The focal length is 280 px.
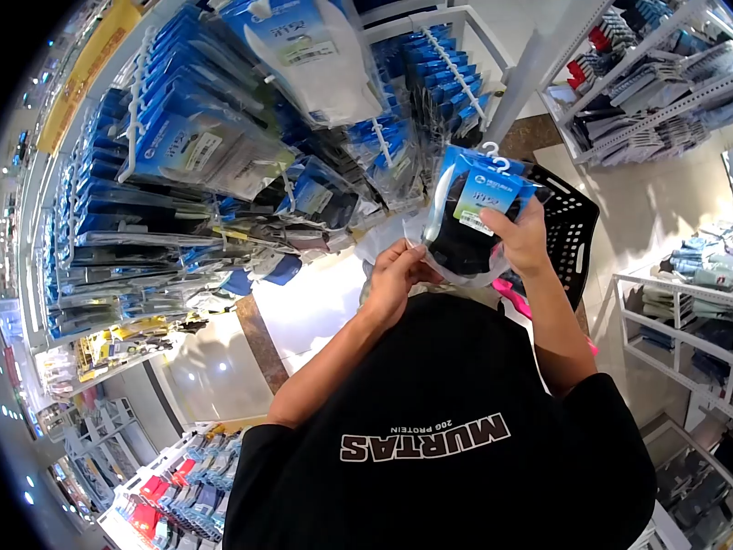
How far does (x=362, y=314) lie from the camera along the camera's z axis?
0.37m

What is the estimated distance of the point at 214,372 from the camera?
2.12 meters

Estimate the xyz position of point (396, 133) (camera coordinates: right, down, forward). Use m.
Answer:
(0.037, -0.205, 0.368)

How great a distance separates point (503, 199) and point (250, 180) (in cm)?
31.4

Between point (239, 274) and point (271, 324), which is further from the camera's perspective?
point (271, 324)

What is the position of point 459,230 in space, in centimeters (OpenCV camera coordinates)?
(11.9, -5.8, 34.6)

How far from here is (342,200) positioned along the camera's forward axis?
570 millimetres

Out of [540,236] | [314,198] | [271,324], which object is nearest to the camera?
[540,236]

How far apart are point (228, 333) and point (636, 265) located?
2.95 m

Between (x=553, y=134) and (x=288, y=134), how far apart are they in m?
1.72

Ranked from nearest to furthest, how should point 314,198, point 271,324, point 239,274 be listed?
1. point 314,198
2. point 239,274
3. point 271,324

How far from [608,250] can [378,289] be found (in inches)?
69.04

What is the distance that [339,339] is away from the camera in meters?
0.38

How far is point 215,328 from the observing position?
1.94 m

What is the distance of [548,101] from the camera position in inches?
48.41

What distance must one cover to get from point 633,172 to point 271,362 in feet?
9.46

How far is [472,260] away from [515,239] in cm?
10.9

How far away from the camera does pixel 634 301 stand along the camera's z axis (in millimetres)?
1237

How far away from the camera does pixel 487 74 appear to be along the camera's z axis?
32.8cm

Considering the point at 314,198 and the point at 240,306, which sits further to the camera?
the point at 240,306

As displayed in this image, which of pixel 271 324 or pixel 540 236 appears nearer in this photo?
pixel 540 236

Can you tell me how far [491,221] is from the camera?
0.28 metres

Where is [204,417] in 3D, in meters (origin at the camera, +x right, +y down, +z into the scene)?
(-1.842, 1.486, 2.415)
